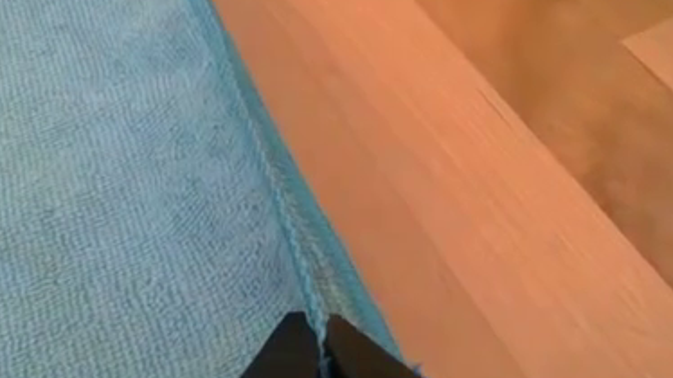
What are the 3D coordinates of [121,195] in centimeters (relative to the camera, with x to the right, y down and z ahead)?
(-5.9, 0.2, 15.4)

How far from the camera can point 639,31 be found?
0.682ft

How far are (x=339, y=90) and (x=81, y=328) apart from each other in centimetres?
10.4

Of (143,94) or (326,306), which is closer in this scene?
(326,306)

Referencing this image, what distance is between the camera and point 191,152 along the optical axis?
164mm

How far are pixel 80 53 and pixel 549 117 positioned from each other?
145 millimetres

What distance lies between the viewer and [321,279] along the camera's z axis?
0.15 metres

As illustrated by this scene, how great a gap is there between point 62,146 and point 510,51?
0.14 meters

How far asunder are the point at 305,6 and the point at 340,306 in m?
0.11

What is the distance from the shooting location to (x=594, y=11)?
21.2cm

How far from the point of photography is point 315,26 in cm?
20.2

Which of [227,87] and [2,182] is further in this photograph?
[227,87]

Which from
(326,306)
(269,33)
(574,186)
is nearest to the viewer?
(326,306)

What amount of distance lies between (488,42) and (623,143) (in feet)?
0.17

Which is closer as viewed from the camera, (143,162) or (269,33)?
(143,162)

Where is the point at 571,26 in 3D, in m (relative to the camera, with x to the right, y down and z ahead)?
(0.076, -0.053, 0.208)

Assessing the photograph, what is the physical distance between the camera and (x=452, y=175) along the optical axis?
171 mm

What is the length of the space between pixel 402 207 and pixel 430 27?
0.07m

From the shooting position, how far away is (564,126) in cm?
18.3

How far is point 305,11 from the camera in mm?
206

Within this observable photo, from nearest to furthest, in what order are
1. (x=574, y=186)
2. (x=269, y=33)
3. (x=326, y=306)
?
1. (x=326, y=306)
2. (x=574, y=186)
3. (x=269, y=33)

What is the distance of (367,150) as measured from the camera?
174mm

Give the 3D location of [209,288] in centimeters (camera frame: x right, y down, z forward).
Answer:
(-3.2, 2.5, 14.3)
